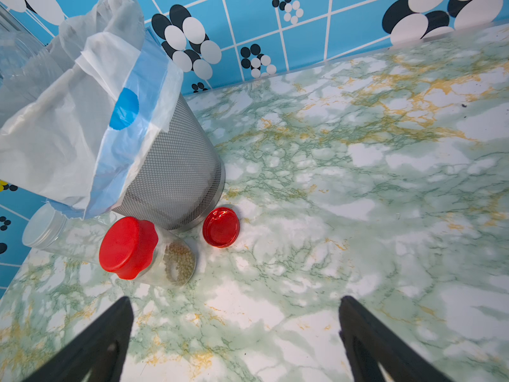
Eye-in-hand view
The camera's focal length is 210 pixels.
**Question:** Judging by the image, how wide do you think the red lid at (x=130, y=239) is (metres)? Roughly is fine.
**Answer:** About 0.07 metres.

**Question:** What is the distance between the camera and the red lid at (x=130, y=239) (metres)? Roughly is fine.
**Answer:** Close to 0.26 metres.

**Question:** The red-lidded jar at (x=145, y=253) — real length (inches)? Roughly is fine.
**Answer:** I'd guess 5 inches.

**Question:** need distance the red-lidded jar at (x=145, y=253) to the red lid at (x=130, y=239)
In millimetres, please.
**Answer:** Approximately 24 millimetres.

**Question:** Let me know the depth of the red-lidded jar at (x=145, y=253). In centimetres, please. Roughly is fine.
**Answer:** Somewhere near 26 centimetres.

